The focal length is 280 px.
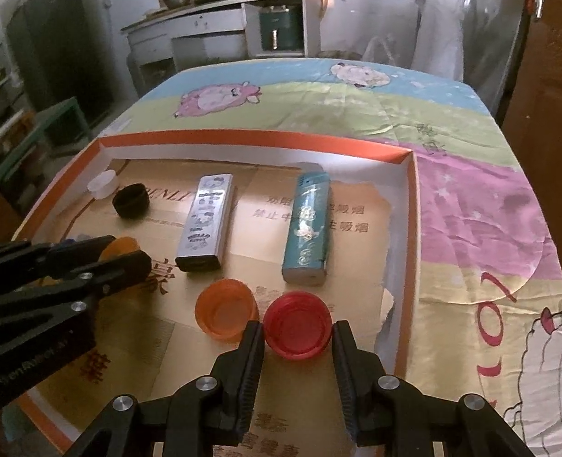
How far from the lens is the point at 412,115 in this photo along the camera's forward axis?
0.880 feet

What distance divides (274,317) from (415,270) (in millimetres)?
65

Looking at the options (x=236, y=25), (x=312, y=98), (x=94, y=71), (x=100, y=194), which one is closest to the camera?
(x=100, y=194)

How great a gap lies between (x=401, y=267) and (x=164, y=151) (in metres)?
0.215

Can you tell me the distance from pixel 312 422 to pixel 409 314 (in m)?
0.064

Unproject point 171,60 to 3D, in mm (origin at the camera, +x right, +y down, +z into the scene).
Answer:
(-724, -1107, 1523)

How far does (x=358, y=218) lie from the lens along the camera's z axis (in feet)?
0.556

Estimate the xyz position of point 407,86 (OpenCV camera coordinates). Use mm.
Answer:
(168, -201, 327)

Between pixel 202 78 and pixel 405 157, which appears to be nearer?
pixel 405 157

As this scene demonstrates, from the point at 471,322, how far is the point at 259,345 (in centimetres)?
11.5

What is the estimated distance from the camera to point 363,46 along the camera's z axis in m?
1.526

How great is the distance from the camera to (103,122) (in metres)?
2.024

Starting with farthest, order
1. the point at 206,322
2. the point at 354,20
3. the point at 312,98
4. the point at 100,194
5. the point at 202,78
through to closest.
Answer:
the point at 354,20
the point at 202,78
the point at 312,98
the point at 100,194
the point at 206,322

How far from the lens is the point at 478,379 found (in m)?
0.102

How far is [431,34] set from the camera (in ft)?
2.826

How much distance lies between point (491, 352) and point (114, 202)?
270 mm

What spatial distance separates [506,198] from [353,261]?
0.517 feet

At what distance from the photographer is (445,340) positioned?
0.119m

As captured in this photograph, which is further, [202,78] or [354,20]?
[354,20]

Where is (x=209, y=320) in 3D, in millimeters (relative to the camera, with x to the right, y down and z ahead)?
(-36, 44, 130)

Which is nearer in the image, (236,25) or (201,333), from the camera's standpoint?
(201,333)

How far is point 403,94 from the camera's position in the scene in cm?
30.6

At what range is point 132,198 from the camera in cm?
20.1
